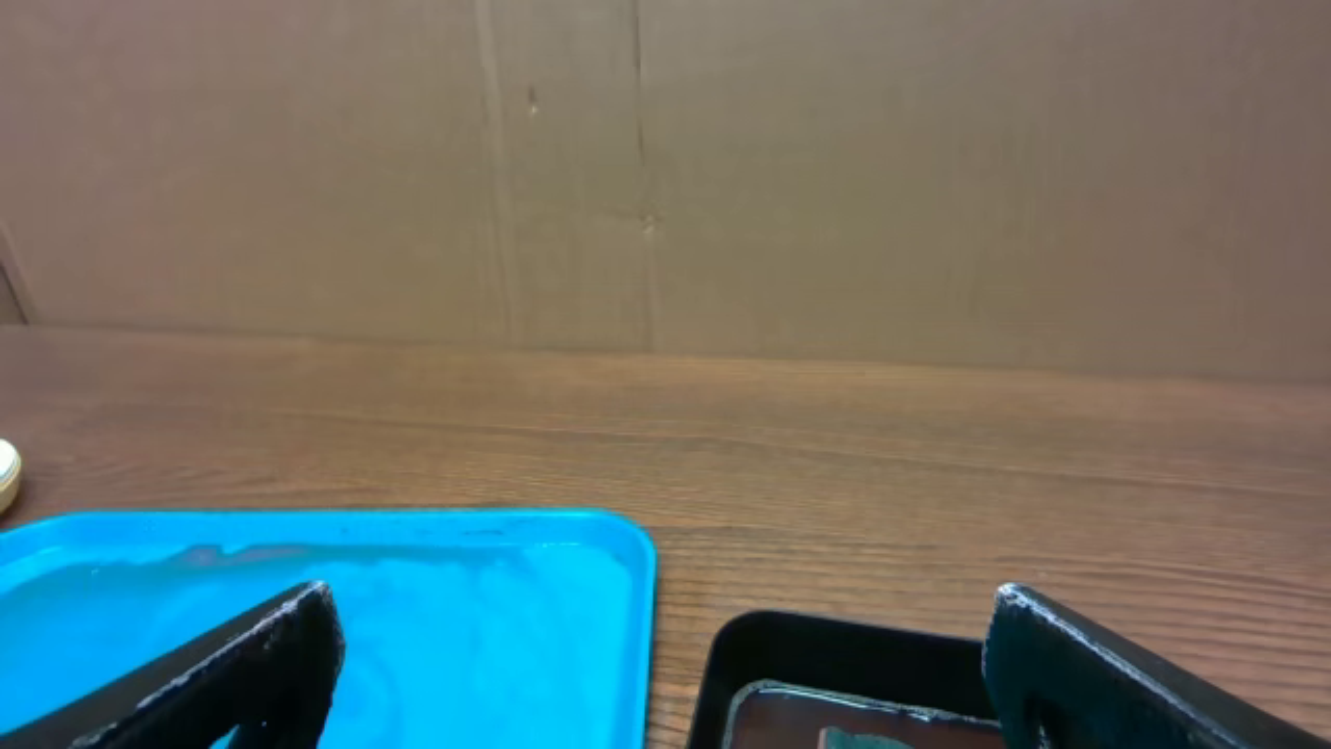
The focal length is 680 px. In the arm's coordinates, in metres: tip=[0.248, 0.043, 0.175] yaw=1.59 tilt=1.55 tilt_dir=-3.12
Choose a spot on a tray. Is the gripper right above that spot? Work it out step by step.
Tray: pixel (491, 600)
Where the gripper would land: below the picture
Gap right in the picture ≈ -0.095 m
Gap up in the picture ≈ 0.188 m
Picture right, in the arm's axes = (cos(yaw), sin(yaw)) = (cos(1.59), sin(1.59)) = (-0.019, 1.000)
Picture up, in the arm's axes = (-sin(yaw), cos(yaw)) = (-1.000, -0.019)
Move = gap right × picture right + gap up × picture up = -0.095 × (-0.019, 1.000) + 0.188 × (-1.000, -0.019) = (-0.186, -0.099) m
New position = tip + move = (0.248, 0.043) + (-0.186, -0.099) = (0.062, -0.056) m
Distance to move = √((-0.186)² + (-0.099)²) = 0.211 m
Lined up (within 0.02 m)? 0.211 ≥ 0.02, so no
